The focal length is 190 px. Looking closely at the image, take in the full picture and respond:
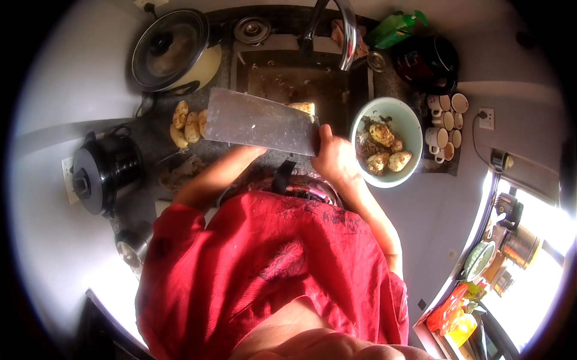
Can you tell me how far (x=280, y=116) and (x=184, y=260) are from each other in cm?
26.7

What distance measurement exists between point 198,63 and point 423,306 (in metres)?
1.555

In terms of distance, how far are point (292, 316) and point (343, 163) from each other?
0.905 feet

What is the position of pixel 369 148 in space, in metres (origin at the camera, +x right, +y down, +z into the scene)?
(0.263, -0.119, 0.593)

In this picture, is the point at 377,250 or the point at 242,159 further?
the point at 242,159

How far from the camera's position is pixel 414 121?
0.491 metres

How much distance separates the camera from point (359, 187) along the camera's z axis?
1.148 feet

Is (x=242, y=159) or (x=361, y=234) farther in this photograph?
(x=242, y=159)

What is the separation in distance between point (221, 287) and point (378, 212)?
0.328 m

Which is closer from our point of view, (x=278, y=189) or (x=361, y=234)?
(x=361, y=234)

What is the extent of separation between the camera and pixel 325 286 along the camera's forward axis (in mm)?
196

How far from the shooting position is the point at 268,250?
0.218 m

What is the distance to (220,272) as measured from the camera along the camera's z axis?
0.169 metres

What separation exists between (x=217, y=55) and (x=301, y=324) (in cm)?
64.4

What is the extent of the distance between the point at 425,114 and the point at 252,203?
0.733m

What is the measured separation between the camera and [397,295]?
237mm

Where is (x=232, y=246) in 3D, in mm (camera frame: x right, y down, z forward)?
(-70, 73, 199)

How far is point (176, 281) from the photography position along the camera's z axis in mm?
136

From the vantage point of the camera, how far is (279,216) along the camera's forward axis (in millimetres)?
258

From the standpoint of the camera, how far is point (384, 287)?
0.759 ft

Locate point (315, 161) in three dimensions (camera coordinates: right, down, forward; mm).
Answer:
(43, -43, 350)
